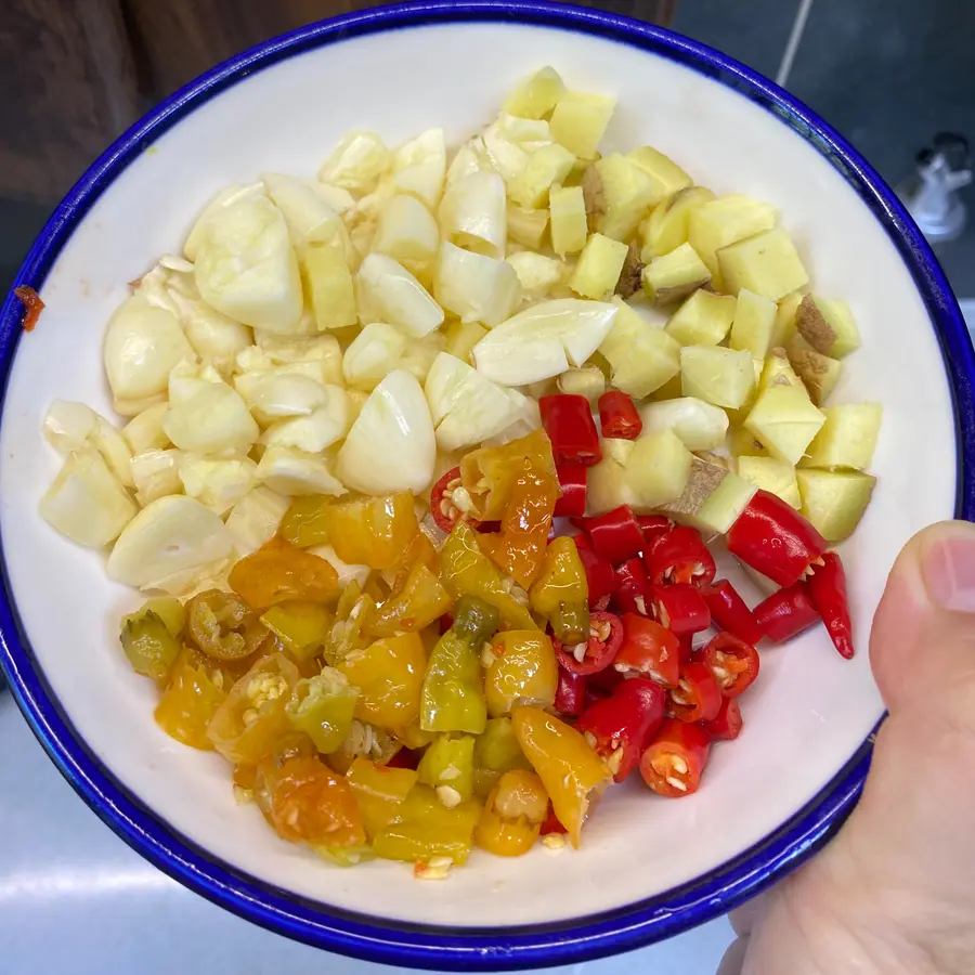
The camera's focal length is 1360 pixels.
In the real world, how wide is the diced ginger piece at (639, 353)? Around 0.013 m, I'd say.
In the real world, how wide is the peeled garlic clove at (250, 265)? Around 0.019 m, I'd say.
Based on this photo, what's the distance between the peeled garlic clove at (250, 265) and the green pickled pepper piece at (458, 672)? Just about 0.085 m.
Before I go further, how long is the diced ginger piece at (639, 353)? Maybe 0.019 m.
